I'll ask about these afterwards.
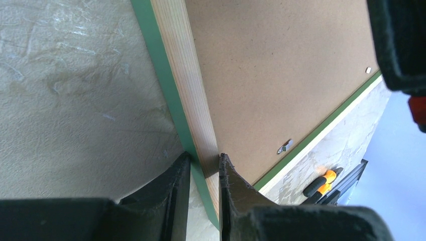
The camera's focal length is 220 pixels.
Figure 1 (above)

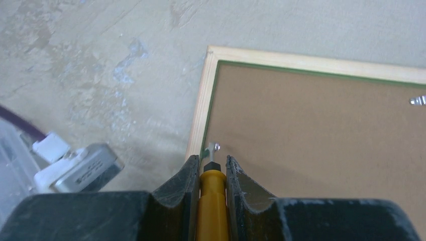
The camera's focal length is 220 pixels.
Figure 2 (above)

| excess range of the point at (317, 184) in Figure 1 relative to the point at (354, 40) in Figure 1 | 0.127 metres. |
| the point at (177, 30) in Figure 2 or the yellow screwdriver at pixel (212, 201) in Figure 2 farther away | The point at (177, 30) in Figure 2. |
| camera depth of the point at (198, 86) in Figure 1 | 0.123 metres. |
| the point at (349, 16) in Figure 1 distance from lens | 0.212 metres. |
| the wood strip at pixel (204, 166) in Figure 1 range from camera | 0.153 metres. |
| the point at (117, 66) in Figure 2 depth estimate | 0.268 metres. |
